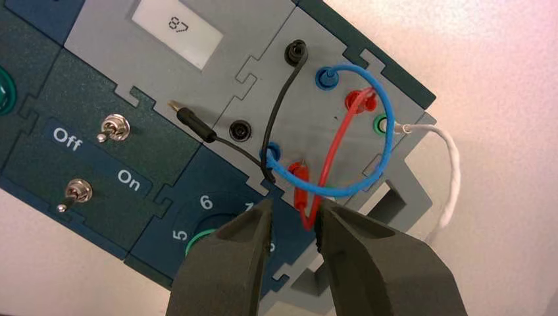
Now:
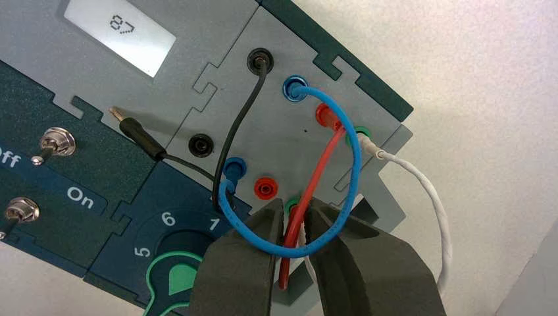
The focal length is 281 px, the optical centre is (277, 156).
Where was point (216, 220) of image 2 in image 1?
[251, 204]
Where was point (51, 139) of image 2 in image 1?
[111, 124]
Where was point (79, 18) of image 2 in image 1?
[144, 20]
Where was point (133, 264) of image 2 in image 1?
[171, 247]
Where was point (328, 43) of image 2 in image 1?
[356, 37]
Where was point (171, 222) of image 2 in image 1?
[208, 206]
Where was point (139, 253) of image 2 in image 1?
[177, 236]
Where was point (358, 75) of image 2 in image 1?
[384, 66]
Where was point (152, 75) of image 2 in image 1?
[201, 67]
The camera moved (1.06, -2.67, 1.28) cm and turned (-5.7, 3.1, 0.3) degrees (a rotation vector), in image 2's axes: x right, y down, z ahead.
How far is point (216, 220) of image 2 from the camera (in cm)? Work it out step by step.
In image 1: (251, 204)
Lens distortion: small
Without the rotation = (251, 204) rotated by (5.7, -3.1, -0.3) degrees = (236, 176)
Shift in y = 176 - 220 = -44 px
Pixels from centre = 176 - 156 = 20 px
Depth = (focal length * move down - pixels from centre * move ahead) / shift = (281 * (-2.67) - 20 * 1.28) / (-44) = (-750.27 - 25.6) / (-44) = -775.87 / (-44) = 17.6 cm
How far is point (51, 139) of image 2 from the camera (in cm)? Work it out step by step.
In image 1: (111, 124)
Lens distortion: small
Without the rotation = (111, 124) rotated by (5.7, -3.1, -0.3) degrees = (86, 95)
Shift in y = 95 - 139 = -44 px
Pixels from centre = 95 - 156 = -61 px
Depth = (focal length * move down - pixels from centre * move ahead) / shift = (281 * (-2.67) - (-61) * 1.28) / (-44) = (-750.27 - (-78.08)) / (-44) = -672.19 / (-44) = 15.3 cm
